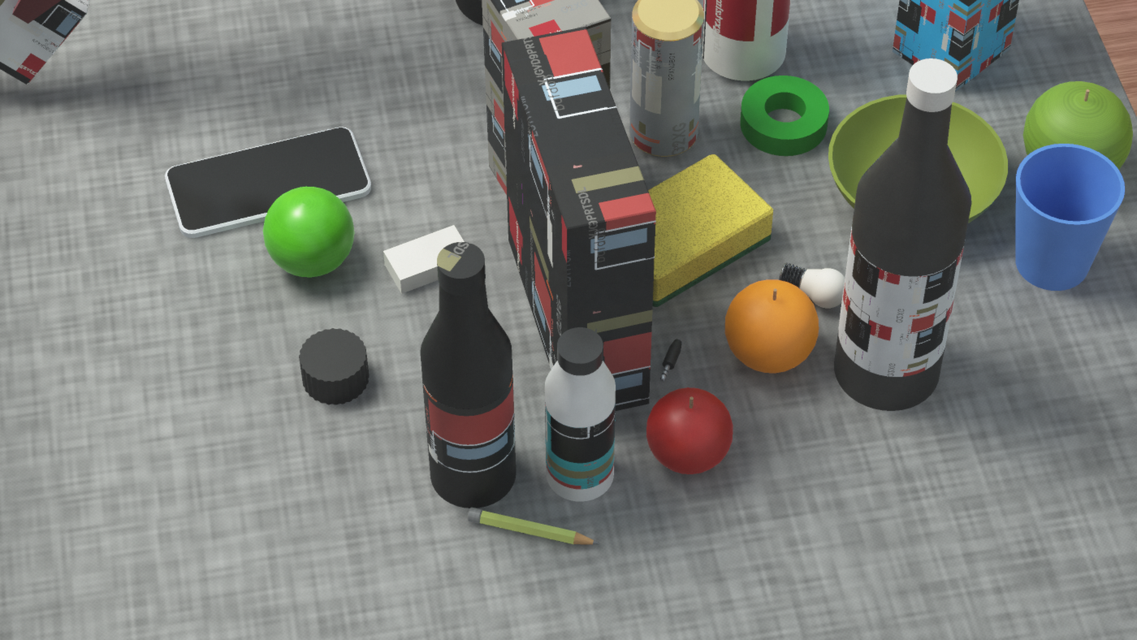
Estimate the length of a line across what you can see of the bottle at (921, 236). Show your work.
Real size ≈ 7.4 cm
Opposite edges: (852, 224), (963, 244)
Apparent size = √((963 - 852)² + (244 - 224)²) = 113 px
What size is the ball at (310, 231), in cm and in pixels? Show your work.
Real size ≈ 6.5 cm
Opposite edges: (263, 231), (353, 231)
Apparent size = 353 - 263 = 90 px
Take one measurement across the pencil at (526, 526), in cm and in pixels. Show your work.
Real size ≈ 9.2 cm
Opposite edges: (467, 513), (598, 543)
Apparent size = √((598 - 467)² + (543 - 513)²) = 134 px
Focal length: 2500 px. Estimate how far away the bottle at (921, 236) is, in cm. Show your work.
Depth = focal length × real size / apparent size = 2500 × 7.4 / 113 = 163.7 cm
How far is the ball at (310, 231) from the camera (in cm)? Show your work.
Depth = focal length × real size / apparent size = 2500 × 6.5 / 90 = 180.6 cm
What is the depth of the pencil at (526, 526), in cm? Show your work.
Depth = focal length × real size / apparent size = 2500 × 9.2 / 134 = 171.6 cm
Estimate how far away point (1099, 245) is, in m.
1.808
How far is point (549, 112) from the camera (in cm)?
166.6
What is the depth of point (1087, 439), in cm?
175.5
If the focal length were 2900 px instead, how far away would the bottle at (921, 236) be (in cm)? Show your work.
Depth = focal length × real size / apparent size = 2900 × 7.4 / 113 = 189.9 cm
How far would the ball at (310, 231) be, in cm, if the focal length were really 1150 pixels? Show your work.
Depth = focal length × real size / apparent size = 1150 × 6.5 / 90 = 83.1 cm
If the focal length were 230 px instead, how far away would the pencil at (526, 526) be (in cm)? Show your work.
Depth = focal length × real size / apparent size = 230 × 9.2 / 134 = 15.8 cm
